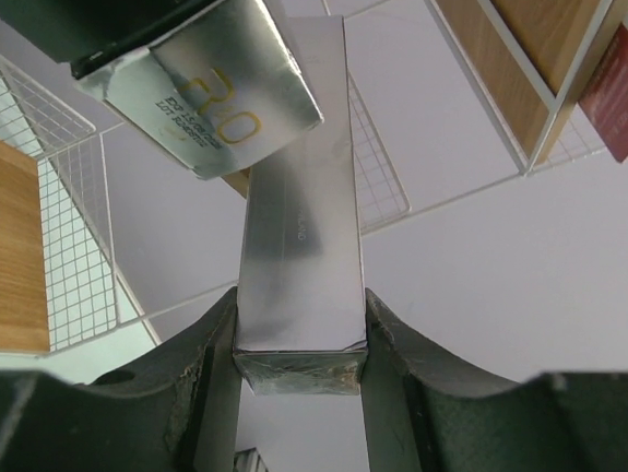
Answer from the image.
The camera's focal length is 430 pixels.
From where the picture was taken, the spot at pixel <178, 74> is about 8.1 cm away.
The camera sees the spot at pixel <555, 52> at a depth of 20.8 cm.
Of the spot at pixel <494, 42> and the spot at pixel <398, 137>, the one farther from the camera is the spot at pixel <398, 137>.
Of the spot at pixel <510, 308> and the spot at pixel <471, 94>, the camera is closer to the spot at pixel <471, 94>.
The vector from the spot at pixel <178, 74> to the spot at pixel <97, 267> has a length of 43.5 cm.
